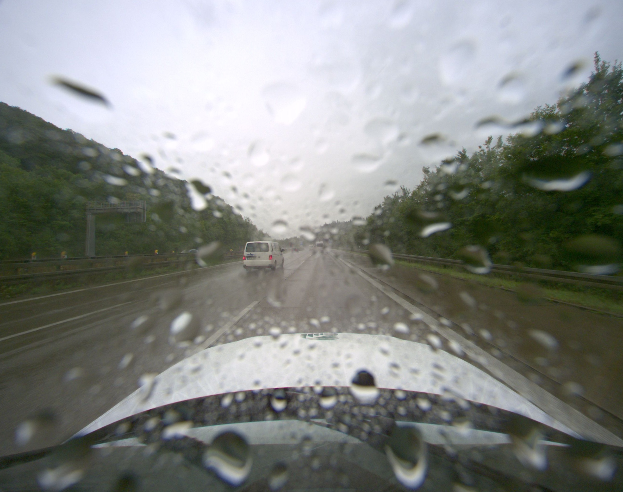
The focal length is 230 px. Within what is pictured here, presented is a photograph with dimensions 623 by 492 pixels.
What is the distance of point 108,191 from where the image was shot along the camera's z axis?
213 feet

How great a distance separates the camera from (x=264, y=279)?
12.9 metres

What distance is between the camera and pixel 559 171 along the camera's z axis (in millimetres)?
10664

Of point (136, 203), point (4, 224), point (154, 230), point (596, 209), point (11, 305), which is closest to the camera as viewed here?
point (11, 305)

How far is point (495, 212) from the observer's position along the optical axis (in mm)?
16072

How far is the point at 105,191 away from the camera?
64547 mm

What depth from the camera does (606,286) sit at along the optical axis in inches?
209

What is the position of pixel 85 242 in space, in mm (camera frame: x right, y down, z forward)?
(-34716, -360, 35157)

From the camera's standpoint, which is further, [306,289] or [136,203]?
[136,203]

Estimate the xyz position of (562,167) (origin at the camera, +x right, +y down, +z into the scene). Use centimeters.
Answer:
(1131, -351, 1069)

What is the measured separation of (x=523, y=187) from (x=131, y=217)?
149 ft

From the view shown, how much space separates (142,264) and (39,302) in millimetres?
5414

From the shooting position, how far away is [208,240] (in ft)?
248

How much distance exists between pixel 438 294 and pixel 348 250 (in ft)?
157

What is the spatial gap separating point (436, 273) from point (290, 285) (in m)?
7.68

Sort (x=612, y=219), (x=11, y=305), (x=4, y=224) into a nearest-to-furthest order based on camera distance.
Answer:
1. (x=11, y=305)
2. (x=612, y=219)
3. (x=4, y=224)

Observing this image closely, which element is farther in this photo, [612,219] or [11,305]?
[612,219]

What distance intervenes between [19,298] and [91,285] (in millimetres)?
2755

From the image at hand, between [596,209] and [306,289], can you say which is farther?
[596,209]

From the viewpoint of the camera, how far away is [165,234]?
55.4 m

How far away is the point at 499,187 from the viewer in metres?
13.3

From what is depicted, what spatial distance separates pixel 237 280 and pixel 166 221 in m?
58.6

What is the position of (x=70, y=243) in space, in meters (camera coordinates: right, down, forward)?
(-35.16, -0.08, 33.35)
